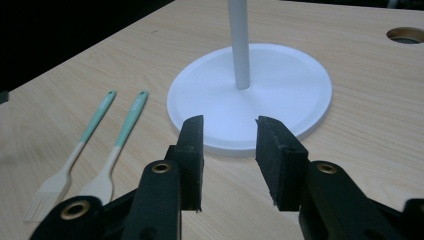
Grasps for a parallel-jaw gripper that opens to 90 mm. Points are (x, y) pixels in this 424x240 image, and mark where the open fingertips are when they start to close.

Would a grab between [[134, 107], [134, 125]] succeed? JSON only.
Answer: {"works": false, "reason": "too_narrow"}

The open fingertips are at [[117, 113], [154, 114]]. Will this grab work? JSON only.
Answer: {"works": true}

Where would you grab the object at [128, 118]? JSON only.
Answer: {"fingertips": [[122, 116], [146, 115]]}

